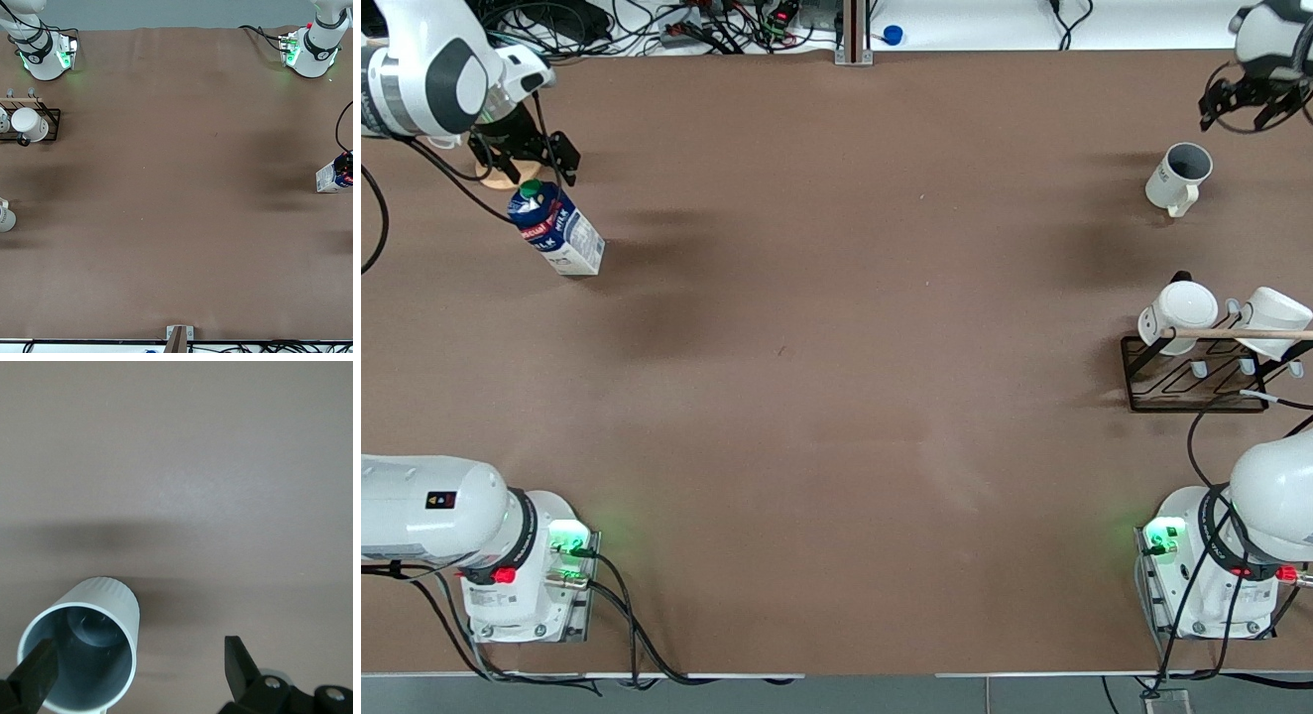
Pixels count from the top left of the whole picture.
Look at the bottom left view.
Please estimate the fingertips' distance from the cup located at (88, 634). [centimetres]
12.8
